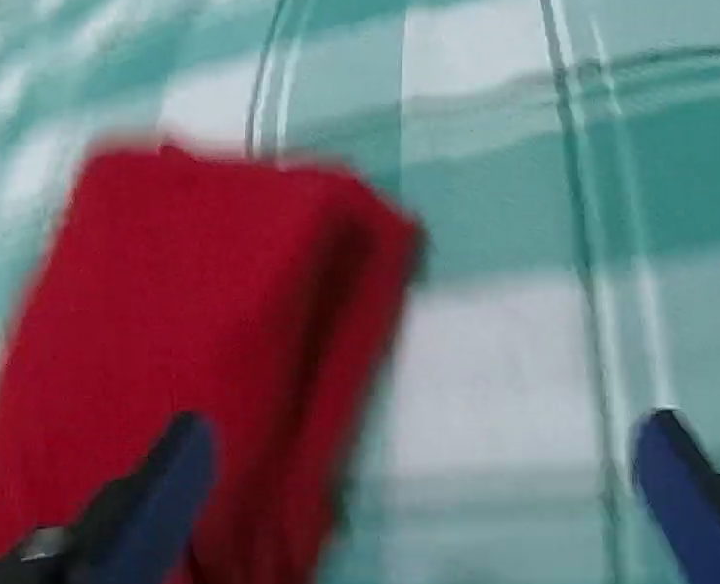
- Tell me how far into the scene the point at (105, 78) sits, measured from the camera.
- Approx. 0.414 meters
- Find out if the point at (410, 82) is farther than 0.4 meters from the camera
- No
- How far back from the lens is the point at (683, 519)?
- Approx. 0.082 meters
- How much more depth does the point at (206, 28) have than the point at (446, 61)?
- Approx. 0.112 meters
- i need the depth for the point at (266, 400)
- Approx. 0.209 meters
- Looking at this photo, what's the depth of the point at (464, 78)?
- Approx. 0.263 meters
